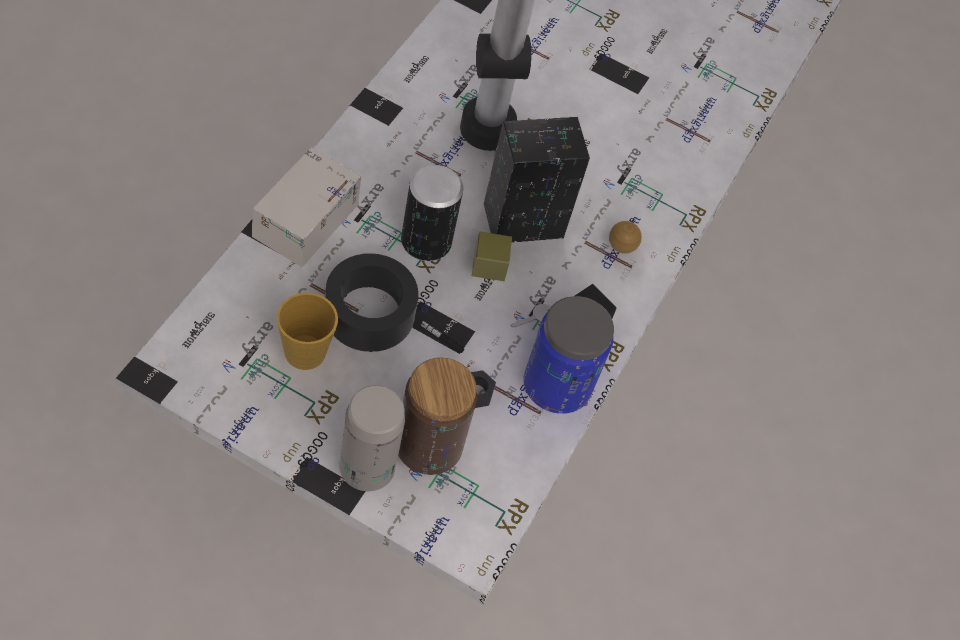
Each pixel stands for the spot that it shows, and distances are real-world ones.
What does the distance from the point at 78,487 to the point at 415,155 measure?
85.6 centimetres

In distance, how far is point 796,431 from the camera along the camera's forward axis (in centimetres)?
252.4

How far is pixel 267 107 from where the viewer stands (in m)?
2.75

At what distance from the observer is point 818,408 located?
2.56 m

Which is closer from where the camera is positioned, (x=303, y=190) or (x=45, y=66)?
(x=303, y=190)

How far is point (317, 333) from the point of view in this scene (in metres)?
1.68

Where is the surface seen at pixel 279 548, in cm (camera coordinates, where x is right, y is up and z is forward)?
(-32.7, -37.2, 226.6)

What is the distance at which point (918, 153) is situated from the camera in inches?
115.51

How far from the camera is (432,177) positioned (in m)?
1.70

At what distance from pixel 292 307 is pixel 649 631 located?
0.96 metres

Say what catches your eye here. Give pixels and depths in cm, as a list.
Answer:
- key (535, 316): 175.4 cm
- plug (444, 338): 171.1 cm

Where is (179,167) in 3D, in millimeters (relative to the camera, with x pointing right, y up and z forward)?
(-571, 290, 2645)

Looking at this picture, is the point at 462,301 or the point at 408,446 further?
the point at 462,301

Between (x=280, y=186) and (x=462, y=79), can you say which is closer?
(x=280, y=186)

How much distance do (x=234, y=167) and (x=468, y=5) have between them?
31.29 inches

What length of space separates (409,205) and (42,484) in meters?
0.93

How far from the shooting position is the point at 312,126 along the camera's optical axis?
2.74 m

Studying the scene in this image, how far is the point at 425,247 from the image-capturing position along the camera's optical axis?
175.0 cm
